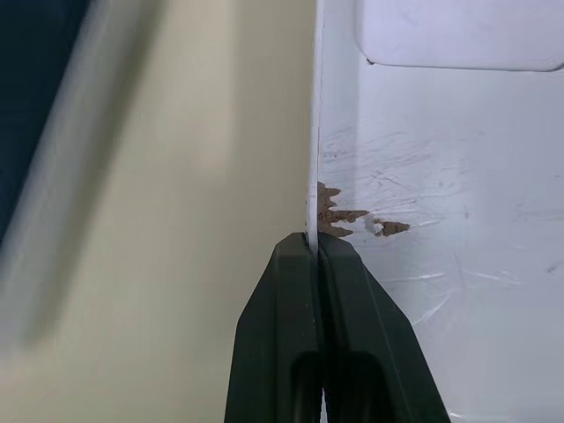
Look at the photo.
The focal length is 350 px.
The distance separating the spot at (483, 139) and the lid @ (441, 175) is roughly 2.0 cm.
Measured from the camera, the spot at (135, 94) is 14.0 cm away.
The spot at (102, 157) sits 13.6 cm from the camera.
As far as I can tell, the lid @ (441, 175) is 11.3 cm from the camera.
